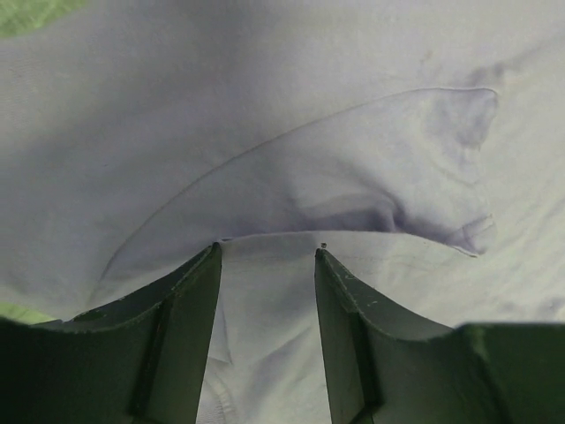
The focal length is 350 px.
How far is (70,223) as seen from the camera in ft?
0.445

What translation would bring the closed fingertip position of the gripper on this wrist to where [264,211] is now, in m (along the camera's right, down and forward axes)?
(-0.002, -0.019, 0.012)

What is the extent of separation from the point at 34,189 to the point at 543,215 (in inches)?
11.66

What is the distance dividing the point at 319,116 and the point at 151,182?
7.8 centimetres

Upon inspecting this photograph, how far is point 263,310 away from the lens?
182 mm

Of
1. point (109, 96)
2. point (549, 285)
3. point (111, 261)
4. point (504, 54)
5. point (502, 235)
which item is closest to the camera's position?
point (109, 96)

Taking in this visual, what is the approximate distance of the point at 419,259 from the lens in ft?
0.656

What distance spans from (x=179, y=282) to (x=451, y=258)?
0.585 feet

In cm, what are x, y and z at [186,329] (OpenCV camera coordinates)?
(-2.7, 3.2, 9.7)

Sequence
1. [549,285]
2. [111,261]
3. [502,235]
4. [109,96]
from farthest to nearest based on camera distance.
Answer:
[549,285], [502,235], [111,261], [109,96]

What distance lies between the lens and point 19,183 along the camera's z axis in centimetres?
12.6

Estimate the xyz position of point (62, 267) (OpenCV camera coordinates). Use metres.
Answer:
(-0.090, 0.022, 0.140)

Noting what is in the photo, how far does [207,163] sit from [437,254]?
0.144 meters

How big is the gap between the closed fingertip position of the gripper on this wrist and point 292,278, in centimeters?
3.7

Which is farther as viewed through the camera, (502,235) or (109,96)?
(502,235)

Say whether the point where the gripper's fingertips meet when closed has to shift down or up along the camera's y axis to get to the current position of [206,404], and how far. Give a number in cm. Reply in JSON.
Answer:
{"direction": "down", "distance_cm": 9.5}

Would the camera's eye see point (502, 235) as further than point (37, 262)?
Yes

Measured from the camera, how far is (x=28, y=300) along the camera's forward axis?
143 mm

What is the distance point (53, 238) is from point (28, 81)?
0.191 ft

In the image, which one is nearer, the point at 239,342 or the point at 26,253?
the point at 26,253

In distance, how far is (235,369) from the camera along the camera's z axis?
196 millimetres

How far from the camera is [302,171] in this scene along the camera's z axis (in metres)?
0.160

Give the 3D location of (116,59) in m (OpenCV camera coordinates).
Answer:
(-0.059, -0.055, 0.122)

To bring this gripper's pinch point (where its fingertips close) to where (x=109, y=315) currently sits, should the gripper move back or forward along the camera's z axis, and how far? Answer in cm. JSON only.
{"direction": "back", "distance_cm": 7.5}

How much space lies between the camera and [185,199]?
150 mm

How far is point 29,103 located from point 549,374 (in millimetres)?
150

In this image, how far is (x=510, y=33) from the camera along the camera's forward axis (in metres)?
0.169
